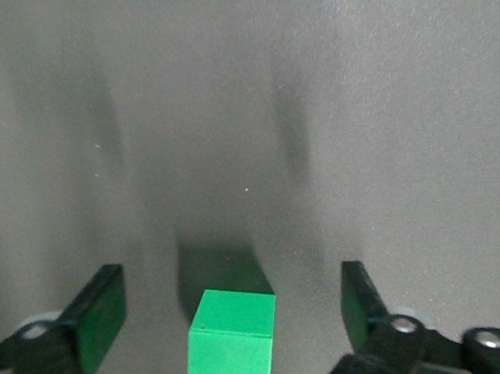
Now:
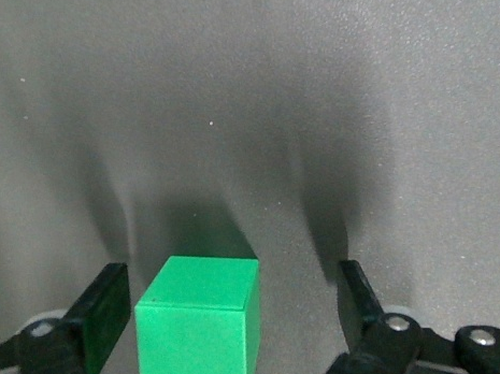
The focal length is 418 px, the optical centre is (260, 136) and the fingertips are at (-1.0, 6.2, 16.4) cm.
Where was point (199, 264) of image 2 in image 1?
[231, 297]
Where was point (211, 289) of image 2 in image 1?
[244, 319]
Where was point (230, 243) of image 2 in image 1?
[254, 280]
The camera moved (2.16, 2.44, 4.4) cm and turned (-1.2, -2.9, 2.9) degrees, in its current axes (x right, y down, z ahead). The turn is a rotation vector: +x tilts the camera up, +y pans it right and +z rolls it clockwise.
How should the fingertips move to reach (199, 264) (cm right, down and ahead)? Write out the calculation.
In image 1: (231, 297)
Lens distortion: small
Without the rotation = (231, 297) rotated by (1.2, 2.9, -2.9) degrees = (260, 287)
Disparity in x = 260 − 199 = 61 px
Pixels from centre = 260 − 260 = 0 px
Depth = (focal length × move right − pixels from centre × move ahead) / disparity = (418 × 2.16 − 0 × 4.4) / 61 = (902.88 − 0) / 61 = 902.88 / 61 = 14.8 cm
Right of the camera = (x − centre x) × depth / focal length = (199 − 260) × 14.8 / 418 = -2.2 cm
Down from the camera = (y − centre y) × depth / focal length = (264 − 136) × 14.8 / 418 = 4.5 cm
Offset = (right, down, depth) − fingertips = (-2.2, 4.5, 14.8) − (-1.0, 6.2, 16.4) = (-1.2, -1.7, -1.6) cm
Is that point where the fingertips would close? no
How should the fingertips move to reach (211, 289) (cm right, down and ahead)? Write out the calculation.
In image 1: (244, 319)
Lens distortion: small
Without the rotation = (244, 319) rotated by (1.2, 2.9, -2.9) degrees = (274, 309)
Disparity in x = 274 − 211 = 63 px
Pixels from centre = 274 − 260 = 14 px
Depth = (focal length × move right − pixels from centre × move ahead) / disparity = (418 × 2.16 − 14 × 4.4) / 63 = (902.88 − 61.6) / 63 = 841.28 / 63 = 13.4 cm
Right of the camera = (x − centre x) × depth / focal length = (211 − 260) × 13.4 / 418 = -1.6 cm
Down from the camera = (y − centre y) × depth / focal length = (289 − 136) × 13.4 / 418 = 4.9 cm
Offset = (right, down, depth) − fingertips = (-1.6, 4.9, 13.4) − (-1.0, 6.2, 16.4) = (-0.6, -1.3, -3.0) cm
Is that point where the fingertips would close? maybe
